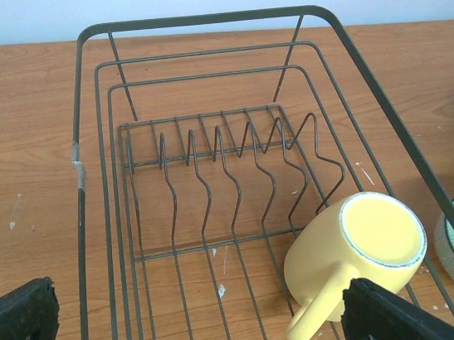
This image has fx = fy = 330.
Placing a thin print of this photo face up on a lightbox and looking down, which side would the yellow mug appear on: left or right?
Right.
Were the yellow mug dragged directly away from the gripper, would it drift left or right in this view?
Right.
